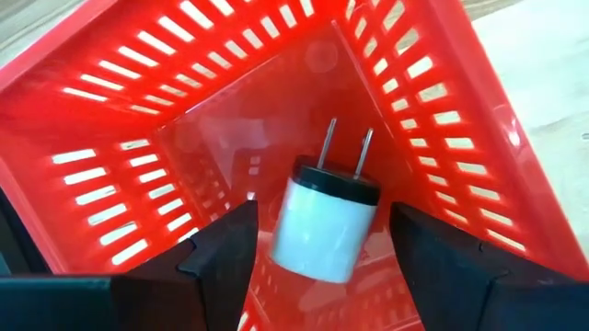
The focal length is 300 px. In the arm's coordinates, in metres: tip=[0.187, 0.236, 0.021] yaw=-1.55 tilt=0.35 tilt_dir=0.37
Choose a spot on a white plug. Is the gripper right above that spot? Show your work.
White plug: pixel (328, 229)
Going straight down, the gripper lands at: (324, 219)
Offset right in the image ~ 0.002 m
Offset up in the image ~ -0.001 m
Image right, in the arm's axes = (cos(yaw), sin(yaw)) = (cos(-1.55), sin(-1.55)) = (0.021, -1.000)
Image up, in the arm's axes = (-sin(yaw), cos(yaw)) = (1.000, 0.021)
Move = offset right * image right + offset up * image up = 0.002 * (0.021, -1.000) + (-0.001) * (1.000, 0.021) = (-0.001, -0.002) m
Target = tip + move = (0.187, 0.236) + (-0.001, -0.002) = (0.186, 0.234) m
Length of the move = sqrt((-0.001)**2 + (-0.002)**2) = 0.002 m
Lined up (within 0.02 m)? 0.002 < 0.02, so yes
